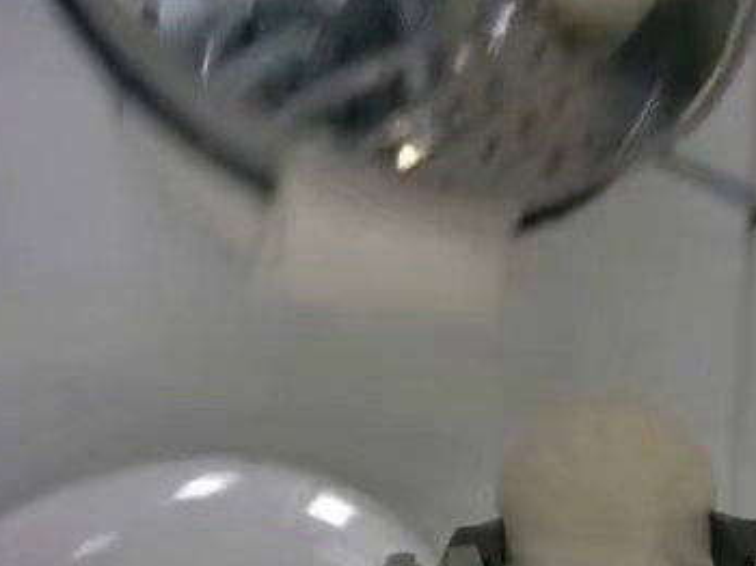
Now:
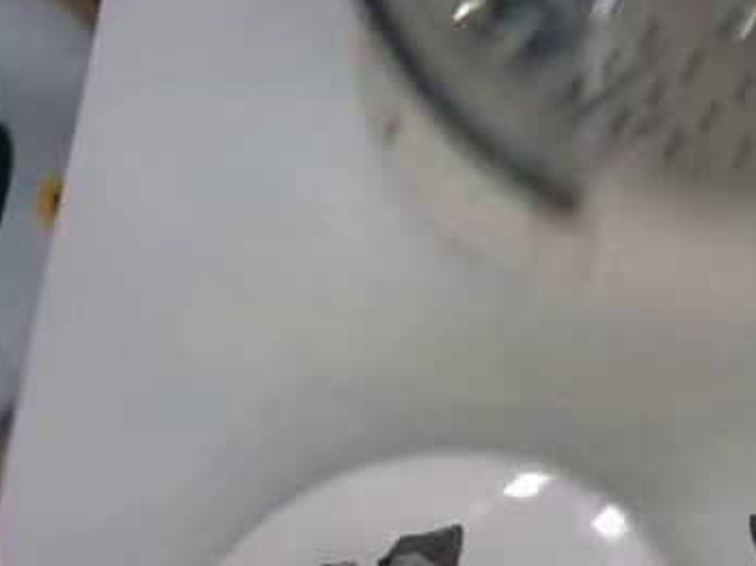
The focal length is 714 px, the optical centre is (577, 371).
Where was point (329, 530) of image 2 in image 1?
[54, 541]
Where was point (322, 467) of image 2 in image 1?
[52, 472]
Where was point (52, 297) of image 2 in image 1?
out of view
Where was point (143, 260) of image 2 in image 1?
out of view
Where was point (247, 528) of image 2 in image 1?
out of view
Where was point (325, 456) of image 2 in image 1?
[55, 459]
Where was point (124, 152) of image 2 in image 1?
out of view
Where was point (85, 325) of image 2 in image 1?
out of view
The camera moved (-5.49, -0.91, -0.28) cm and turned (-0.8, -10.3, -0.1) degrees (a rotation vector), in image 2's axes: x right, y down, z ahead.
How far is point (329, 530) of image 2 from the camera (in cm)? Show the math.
In image 1: (54, 541)
Lens distortion: too large to triangulate
Estimated depth ≈ 39.3 cm
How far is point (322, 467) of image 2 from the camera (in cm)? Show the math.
In image 1: (52, 472)
Lens distortion: too large to triangulate
Estimated depth ≈ 41.1 cm
